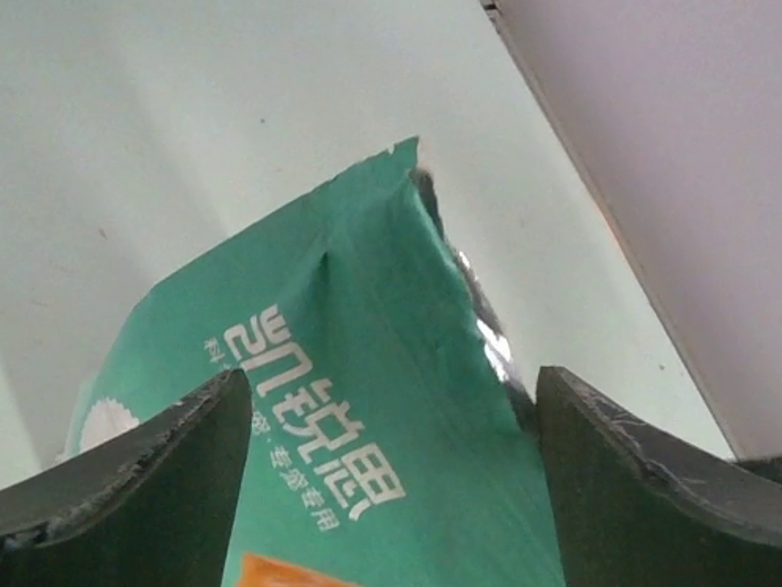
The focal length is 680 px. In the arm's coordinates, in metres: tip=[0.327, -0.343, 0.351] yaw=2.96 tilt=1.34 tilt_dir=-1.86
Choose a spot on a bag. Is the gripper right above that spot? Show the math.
Bag: pixel (395, 505)
Spot straight below the gripper: (368, 404)
Gap right in the picture ≈ 0.015 m
Gap up in the picture ≈ -0.020 m
Picture right, in the arm's axes = (cos(yaw), sin(yaw)) = (cos(2.96), sin(2.96)) = (-0.984, 0.181)
Picture up, in the arm's axes = (-sin(yaw), cos(yaw)) = (-0.181, -0.984)
Move = gap right × picture right + gap up × picture up = 0.015 × (-0.984, 0.181) + (-0.020) × (-0.181, -0.984) = (-0.011, 0.022) m
New position = tip + move = (0.327, -0.343) + (-0.011, 0.022) = (0.316, -0.321) m
Length of the move = √((-0.011)² + 0.022²) = 0.025 m
Lined up (within 0.02 m)? 0.025 ≥ 0.02, so no
